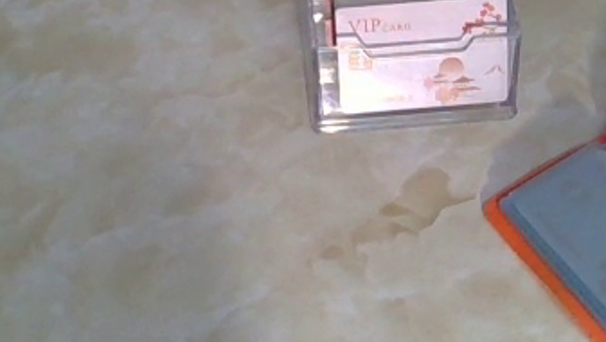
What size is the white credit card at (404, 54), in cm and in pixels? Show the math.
Actual size ≈ 8.5 cm
Edge pixels: (338, 58), (507, 48)
Size in pixels = √((507 - 338)² + (58 - 48)²) = 169 px
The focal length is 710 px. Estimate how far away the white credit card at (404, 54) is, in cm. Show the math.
Distance = focal length · actual size / size in pixels = 710 · 8.5 / 169 = 35.7 cm
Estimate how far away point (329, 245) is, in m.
0.328
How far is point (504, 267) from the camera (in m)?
0.315
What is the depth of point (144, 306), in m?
0.314
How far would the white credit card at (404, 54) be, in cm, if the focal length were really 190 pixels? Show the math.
Distance = focal length · actual size / size in pixels = 190 · 8.5 / 169 = 9.6 cm
